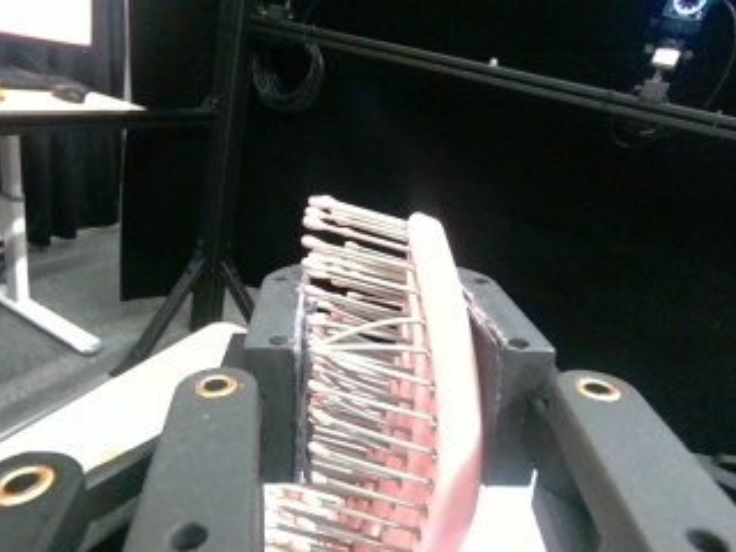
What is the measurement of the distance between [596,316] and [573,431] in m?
1.309

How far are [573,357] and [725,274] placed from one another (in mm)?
373

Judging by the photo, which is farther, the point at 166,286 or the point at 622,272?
the point at 166,286

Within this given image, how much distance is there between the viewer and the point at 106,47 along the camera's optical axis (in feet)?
5.995

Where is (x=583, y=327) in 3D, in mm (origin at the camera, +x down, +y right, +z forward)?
(129, 532, 1283)

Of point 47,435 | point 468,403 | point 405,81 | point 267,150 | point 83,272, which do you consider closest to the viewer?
point 468,403

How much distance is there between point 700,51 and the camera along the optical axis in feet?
3.384

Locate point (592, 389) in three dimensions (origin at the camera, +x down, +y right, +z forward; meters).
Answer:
(0.017, 0.033, 0.076)

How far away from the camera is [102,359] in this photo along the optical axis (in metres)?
1.461

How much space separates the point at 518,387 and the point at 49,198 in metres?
2.281

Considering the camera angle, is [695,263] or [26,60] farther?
[26,60]

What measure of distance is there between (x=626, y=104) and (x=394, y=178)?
0.564 m

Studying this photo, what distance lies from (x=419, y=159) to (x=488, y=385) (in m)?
1.294

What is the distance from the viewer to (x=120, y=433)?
16.43 inches

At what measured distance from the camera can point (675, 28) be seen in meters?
1.014

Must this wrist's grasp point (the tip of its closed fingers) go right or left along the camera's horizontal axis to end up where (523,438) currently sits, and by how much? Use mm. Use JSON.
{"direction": "right", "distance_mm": 24}

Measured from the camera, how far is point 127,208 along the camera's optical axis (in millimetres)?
1434

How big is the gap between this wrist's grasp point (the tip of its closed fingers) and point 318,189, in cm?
139.3

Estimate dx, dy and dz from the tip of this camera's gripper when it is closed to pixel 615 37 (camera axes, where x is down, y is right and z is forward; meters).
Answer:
(-0.506, 0.513, 0.964)

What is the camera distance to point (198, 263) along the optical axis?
1546mm

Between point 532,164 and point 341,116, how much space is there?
1.711 feet

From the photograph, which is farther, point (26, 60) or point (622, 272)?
point (26, 60)

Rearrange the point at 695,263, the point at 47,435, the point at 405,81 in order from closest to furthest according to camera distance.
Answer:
the point at 47,435 → the point at 695,263 → the point at 405,81

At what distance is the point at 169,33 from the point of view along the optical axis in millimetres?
1274

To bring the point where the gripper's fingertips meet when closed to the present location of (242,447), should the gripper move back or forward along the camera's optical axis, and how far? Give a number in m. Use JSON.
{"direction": "back", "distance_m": 0.055}

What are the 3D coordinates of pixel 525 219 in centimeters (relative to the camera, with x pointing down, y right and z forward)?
(-14.0, 38.7, 126.8)

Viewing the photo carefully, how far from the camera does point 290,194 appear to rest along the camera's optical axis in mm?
1514
